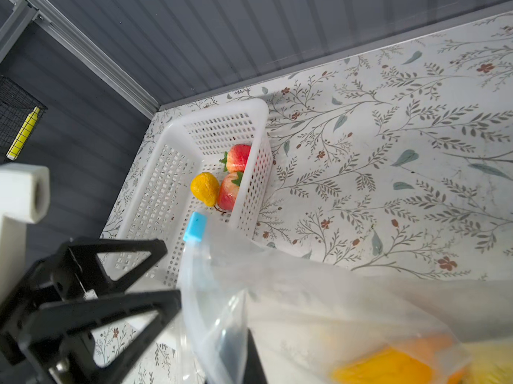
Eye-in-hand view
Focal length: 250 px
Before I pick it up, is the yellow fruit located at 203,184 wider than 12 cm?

No.

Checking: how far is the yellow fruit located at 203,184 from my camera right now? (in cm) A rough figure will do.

It's 46 cm away.

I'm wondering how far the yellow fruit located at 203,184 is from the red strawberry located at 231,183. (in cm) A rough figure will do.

Close to 7 cm.

